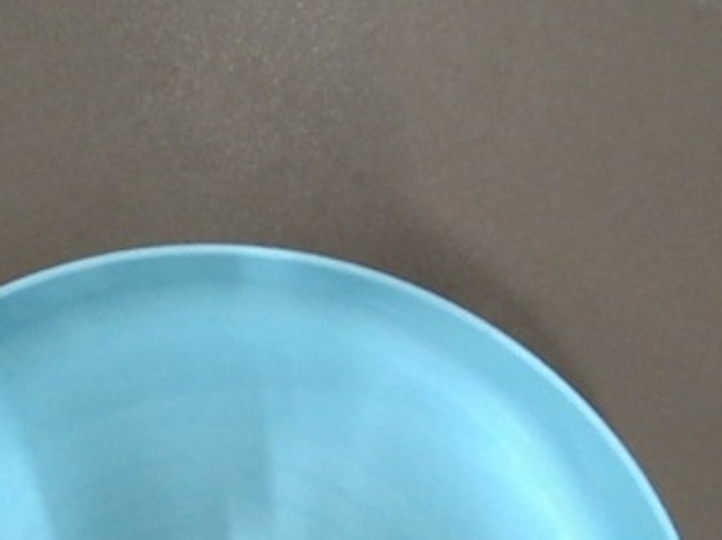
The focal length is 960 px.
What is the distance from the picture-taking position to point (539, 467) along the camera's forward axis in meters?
0.184

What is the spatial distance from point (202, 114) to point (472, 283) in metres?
0.062

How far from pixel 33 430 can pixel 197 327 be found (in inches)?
1.49

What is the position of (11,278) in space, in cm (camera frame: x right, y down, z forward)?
(-6.9, 0.2, 18.0)

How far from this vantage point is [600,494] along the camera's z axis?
182 mm

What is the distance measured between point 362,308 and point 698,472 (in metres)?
0.078

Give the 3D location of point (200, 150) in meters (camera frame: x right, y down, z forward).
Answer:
(-0.031, -0.023, 0.183)

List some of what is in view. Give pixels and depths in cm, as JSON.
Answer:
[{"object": "blue plate", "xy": [214, 423], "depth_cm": 18.1}]

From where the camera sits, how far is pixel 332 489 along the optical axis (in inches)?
7.24

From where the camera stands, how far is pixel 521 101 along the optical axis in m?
0.191

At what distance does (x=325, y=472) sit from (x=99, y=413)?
4.5 cm

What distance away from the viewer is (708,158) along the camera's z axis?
0.196 meters

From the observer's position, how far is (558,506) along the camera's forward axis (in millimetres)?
185

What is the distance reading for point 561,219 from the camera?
0.192m

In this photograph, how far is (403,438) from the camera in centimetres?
18.4
